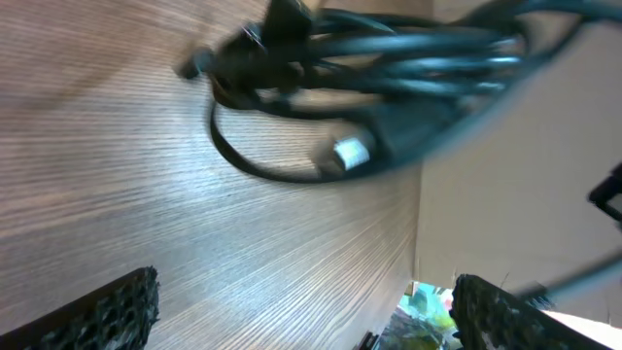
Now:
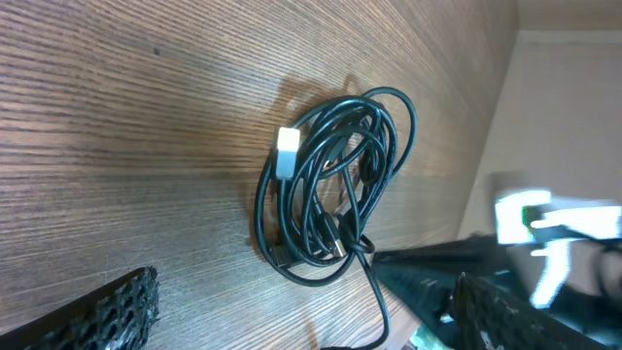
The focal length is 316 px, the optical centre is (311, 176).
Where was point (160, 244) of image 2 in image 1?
[48, 305]
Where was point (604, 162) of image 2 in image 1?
[531, 110]
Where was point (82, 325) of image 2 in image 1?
on the gripper
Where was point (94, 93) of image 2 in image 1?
out of view
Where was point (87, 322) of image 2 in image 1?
on the gripper
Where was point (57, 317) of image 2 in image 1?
on the gripper
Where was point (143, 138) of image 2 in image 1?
out of view
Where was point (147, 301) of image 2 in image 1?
on the gripper
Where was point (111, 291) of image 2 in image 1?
on the gripper
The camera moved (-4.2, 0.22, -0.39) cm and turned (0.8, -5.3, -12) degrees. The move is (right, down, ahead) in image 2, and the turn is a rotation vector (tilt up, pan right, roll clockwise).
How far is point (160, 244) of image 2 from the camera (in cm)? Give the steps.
Same point in image 1: (48, 305)
Lens distortion: small
With the camera's turn undone = (48, 305) rotated by (-0.8, 5.3, 12) degrees = (73, 250)
Shift in x = 73 - 160 = -87 px
Pixels from centre = 73 - 311 = -238 px
Depth = (focal length * move right - pixels from centre * move ahead) / shift = (316 * (-4.2) - (-238) * (-0.39)) / (-87) = (-1327.2 - 92.82) / (-87) = -1420.02 / (-87) = 16.3 cm
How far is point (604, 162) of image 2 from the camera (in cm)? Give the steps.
Same point in image 1: (531, 110)
Lens distortion: small
With the camera's turn undone = (531, 110) rotated by (-0.8, 5.3, 12) degrees = (586, 164)
Shift in x = 586 - 604 = -18 px
Pixels from centre = 586 - 311 = 275 px
Depth = (focal length * move right - pixels from centre * move ahead) / shift = (316 * (-4.2) - 275 * (-0.39)) / (-18) = (-1327.2 - (-107.25)) / (-18) = -1219.95 / (-18) = 67.8 cm
